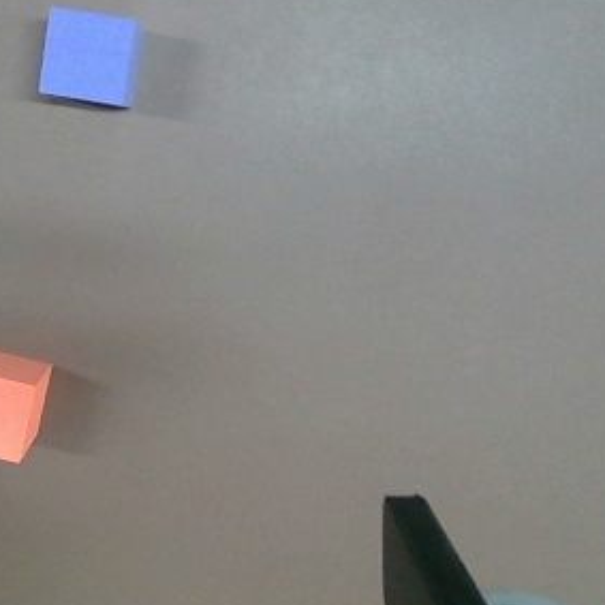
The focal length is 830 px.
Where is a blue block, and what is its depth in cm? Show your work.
Location: (92, 48)
Edges: (46, 51), (136, 64)
Apparent span = √((136 - 46)² + (64 - 51)²) = 91 px
True span ≈ 6.3 cm
Distance = focal length · true span / apparent span = 830 · 6.3 / 91 = 57.5 cm
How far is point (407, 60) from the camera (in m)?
0.615
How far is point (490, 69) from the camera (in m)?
0.613
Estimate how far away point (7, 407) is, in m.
0.600
